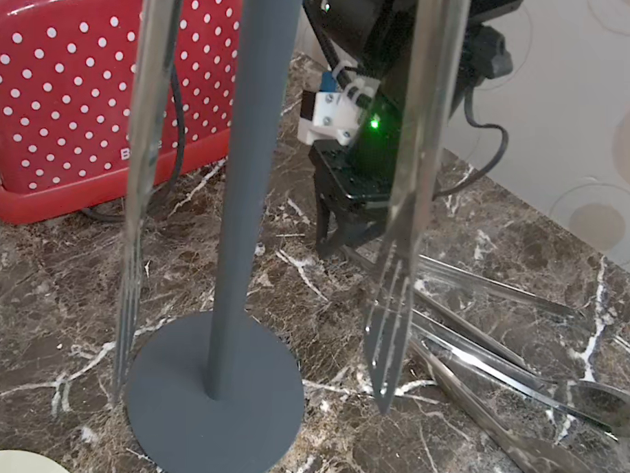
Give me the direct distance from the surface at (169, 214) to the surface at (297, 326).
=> 0.174 m
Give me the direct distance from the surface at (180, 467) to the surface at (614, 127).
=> 0.563 m
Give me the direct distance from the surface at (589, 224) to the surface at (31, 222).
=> 0.638 m
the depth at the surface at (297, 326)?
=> 0.407 m
